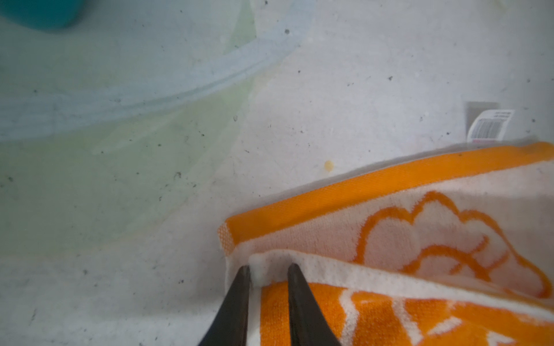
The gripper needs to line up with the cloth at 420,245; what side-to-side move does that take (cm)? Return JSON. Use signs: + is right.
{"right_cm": 9.6}
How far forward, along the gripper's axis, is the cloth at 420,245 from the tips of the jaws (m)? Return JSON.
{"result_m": 0.027}
